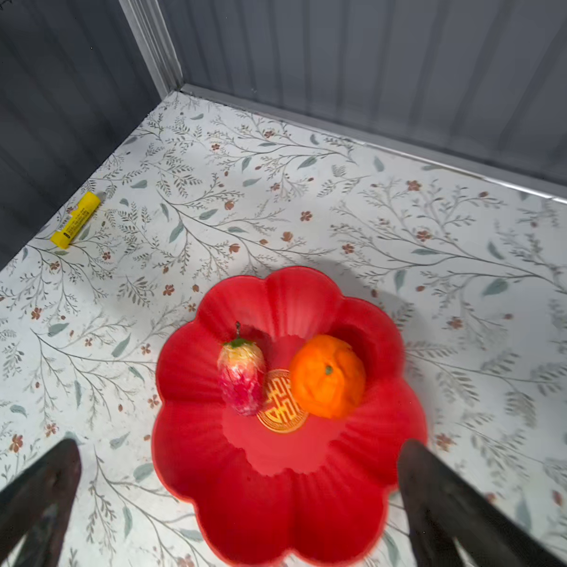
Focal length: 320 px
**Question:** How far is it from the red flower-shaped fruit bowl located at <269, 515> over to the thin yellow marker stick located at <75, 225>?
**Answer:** 0.46 m

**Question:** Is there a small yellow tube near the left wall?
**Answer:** Yes, a small yellow tube lies near the left wall.

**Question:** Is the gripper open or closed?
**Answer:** Open

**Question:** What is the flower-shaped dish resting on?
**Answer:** a floral-patterned white surface

